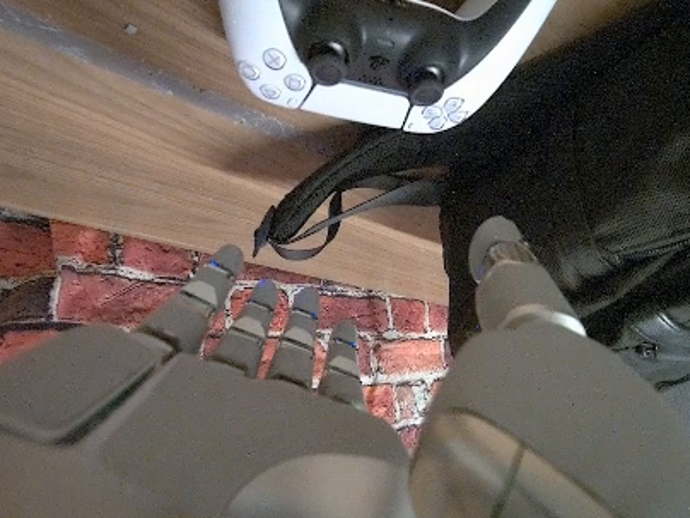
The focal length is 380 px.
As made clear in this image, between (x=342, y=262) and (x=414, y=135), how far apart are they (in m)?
0.276

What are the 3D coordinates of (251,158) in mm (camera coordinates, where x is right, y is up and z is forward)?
(-80, 78, 329)

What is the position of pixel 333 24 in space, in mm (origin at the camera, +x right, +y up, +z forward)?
(-5, 94, 174)

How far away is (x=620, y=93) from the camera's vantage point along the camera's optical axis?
22.1 cm

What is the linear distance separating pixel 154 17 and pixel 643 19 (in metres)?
0.270

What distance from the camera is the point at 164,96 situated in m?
0.268

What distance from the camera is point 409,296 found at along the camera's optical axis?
68.3 centimetres

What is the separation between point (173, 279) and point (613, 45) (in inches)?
18.35

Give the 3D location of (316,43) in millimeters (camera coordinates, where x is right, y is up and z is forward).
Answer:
(-13, 88, 178)

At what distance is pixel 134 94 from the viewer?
0.267m

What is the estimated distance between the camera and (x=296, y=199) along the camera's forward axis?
0.281m

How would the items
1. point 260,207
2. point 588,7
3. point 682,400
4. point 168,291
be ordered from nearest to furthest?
point 588,7, point 260,207, point 168,291, point 682,400

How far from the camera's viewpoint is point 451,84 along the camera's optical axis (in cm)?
20.2

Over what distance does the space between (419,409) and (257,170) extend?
49.5cm

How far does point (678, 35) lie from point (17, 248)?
577 millimetres

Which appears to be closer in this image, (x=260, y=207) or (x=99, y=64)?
(x=99, y=64)

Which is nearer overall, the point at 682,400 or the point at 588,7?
the point at 588,7

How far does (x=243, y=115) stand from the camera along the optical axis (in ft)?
0.938

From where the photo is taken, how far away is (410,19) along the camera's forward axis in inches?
7.14

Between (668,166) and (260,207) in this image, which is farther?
(260,207)

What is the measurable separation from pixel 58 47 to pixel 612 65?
1.070 feet

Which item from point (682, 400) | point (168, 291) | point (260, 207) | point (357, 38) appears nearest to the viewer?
point (357, 38)

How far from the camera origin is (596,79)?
23.8 cm
